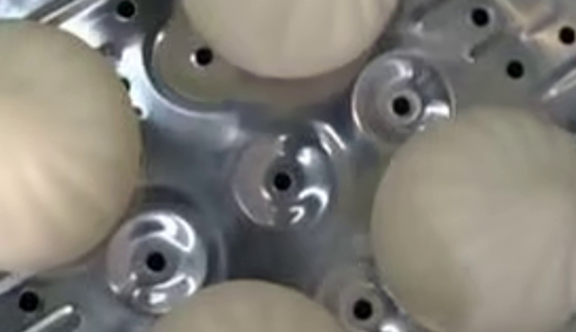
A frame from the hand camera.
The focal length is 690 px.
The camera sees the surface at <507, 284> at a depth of 20.3 centimeters.
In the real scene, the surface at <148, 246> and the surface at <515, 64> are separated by 14.8 centimeters, point to point.
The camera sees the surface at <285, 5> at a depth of 21.7 centimeters.
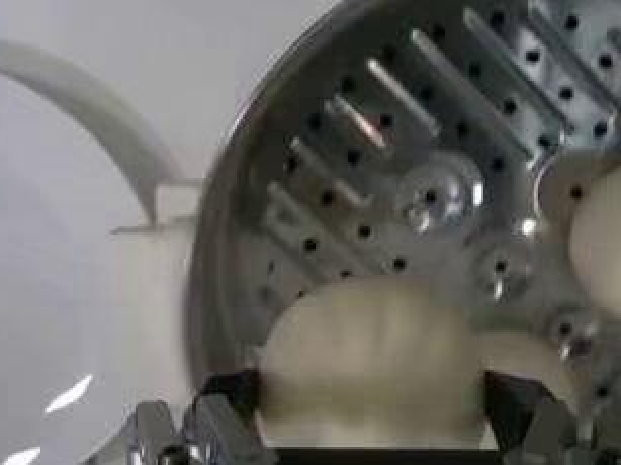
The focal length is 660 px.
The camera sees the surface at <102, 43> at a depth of 44.2 centimeters.
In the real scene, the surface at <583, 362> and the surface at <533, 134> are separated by 12.7 centimeters, point to point.
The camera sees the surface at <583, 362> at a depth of 34.8 centimeters.
